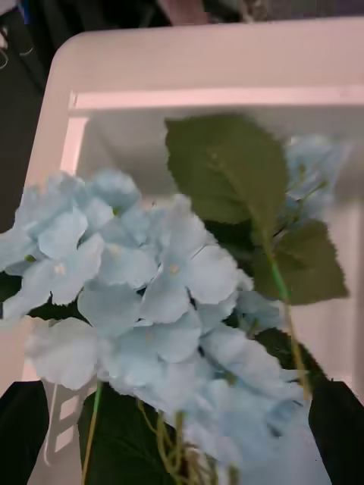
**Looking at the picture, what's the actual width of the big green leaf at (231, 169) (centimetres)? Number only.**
8.8

